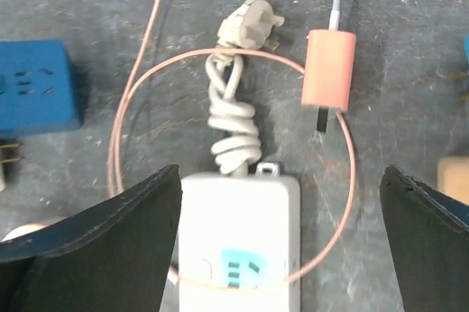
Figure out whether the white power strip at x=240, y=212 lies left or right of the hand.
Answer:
left
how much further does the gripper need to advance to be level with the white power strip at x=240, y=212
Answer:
around 3.3 cm
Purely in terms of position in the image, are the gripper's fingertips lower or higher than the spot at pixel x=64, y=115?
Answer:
lower
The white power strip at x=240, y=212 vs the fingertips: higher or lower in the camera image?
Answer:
lower
